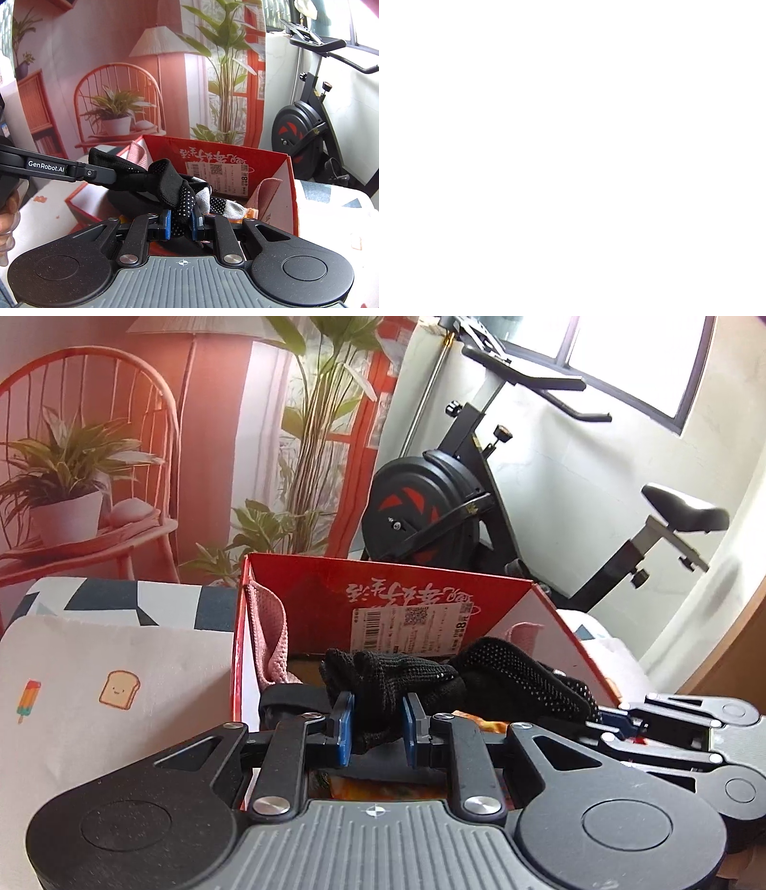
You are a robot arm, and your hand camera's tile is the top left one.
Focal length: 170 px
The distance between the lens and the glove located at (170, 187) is 0.148 metres.
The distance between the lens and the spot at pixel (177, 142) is 0.358 metres.
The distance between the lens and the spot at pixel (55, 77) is 0.580 metres.
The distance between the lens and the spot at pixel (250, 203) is 0.280 metres.
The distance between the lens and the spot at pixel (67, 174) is 0.136 metres.
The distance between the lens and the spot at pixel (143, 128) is 0.796 metres.
